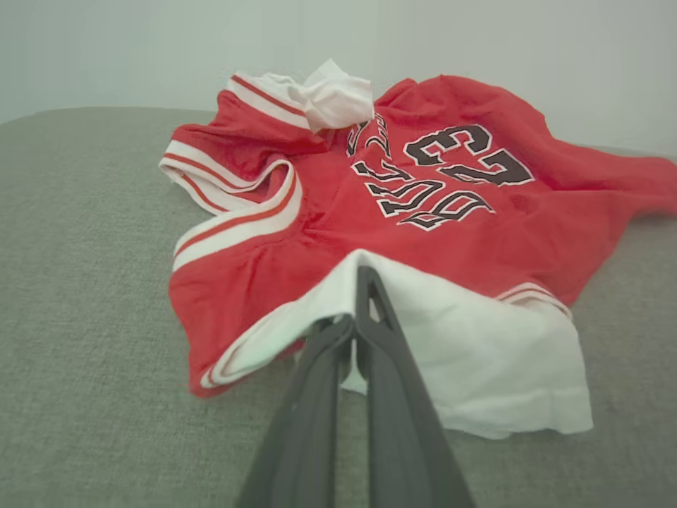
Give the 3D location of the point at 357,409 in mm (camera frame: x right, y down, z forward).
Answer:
(8, 65, 139)

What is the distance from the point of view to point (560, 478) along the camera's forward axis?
0.13 metres

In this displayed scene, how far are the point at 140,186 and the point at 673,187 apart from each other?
39.4cm

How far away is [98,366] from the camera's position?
0.487 feet

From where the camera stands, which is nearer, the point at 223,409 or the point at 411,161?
the point at 223,409

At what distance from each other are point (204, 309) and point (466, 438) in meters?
0.12

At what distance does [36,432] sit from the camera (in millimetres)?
129

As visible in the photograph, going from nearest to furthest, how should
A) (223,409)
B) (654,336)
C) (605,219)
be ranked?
(223,409) → (654,336) → (605,219)

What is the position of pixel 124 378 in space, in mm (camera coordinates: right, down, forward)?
(-91, 53, 145)

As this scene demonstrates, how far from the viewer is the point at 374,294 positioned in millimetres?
96

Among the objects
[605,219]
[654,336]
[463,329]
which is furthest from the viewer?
[605,219]

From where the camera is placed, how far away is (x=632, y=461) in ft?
0.43

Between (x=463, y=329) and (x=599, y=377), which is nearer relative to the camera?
(x=463, y=329)

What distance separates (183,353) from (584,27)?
0.64 m

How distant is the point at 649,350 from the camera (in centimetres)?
16.7

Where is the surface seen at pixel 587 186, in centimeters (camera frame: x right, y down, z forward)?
(18.9, -5.1, 25.2)

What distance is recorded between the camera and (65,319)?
0.16 metres

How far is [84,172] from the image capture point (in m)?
0.26

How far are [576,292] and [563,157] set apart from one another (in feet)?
0.45

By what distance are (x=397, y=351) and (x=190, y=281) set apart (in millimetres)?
108

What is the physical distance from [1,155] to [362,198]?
0.30m

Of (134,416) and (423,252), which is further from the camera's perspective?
(423,252)

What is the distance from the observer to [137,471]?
12.3 centimetres
